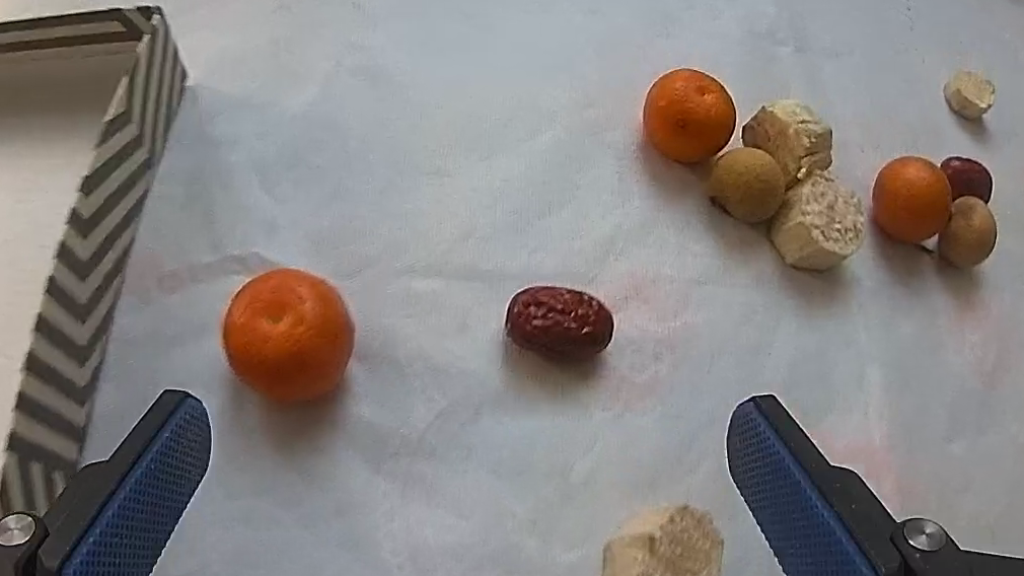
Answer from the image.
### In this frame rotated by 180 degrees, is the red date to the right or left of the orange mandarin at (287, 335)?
Left.

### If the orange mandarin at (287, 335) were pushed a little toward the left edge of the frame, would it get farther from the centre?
Yes.

